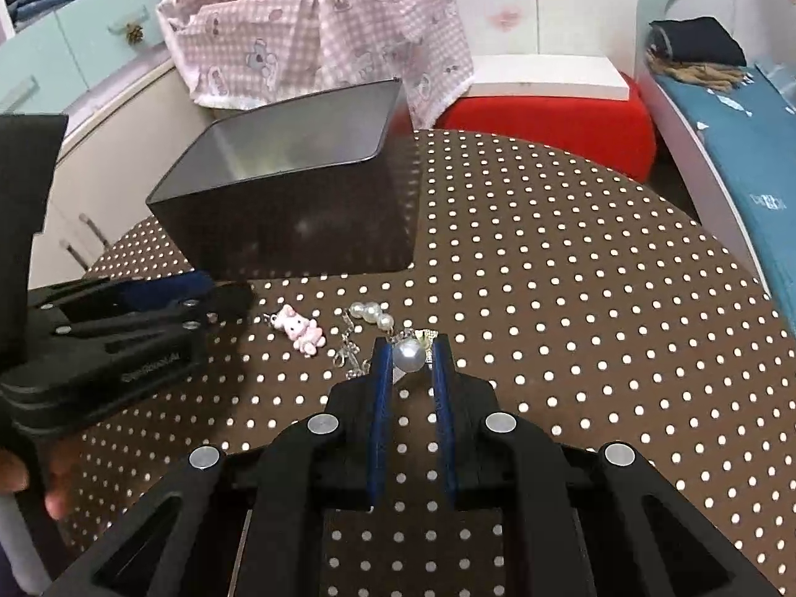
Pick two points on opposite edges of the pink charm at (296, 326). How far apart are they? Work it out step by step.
Actual span ≈ 2.6 cm
Edge pixels: (279, 309), (318, 348)
Span in the image = √((318 − 279)² + (348 − 309)²) = 55 px
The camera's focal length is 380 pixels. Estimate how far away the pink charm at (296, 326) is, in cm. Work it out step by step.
Depth = focal length × actual span / span in the image = 380 × 2.6 / 55 = 18.0 cm
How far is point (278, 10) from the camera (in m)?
0.60
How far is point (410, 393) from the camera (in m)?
0.15
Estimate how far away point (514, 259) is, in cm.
18.9
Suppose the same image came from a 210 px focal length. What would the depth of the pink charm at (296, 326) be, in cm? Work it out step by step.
Depth = focal length × actual span / span in the image = 210 × 2.6 / 55 = 9.9 cm
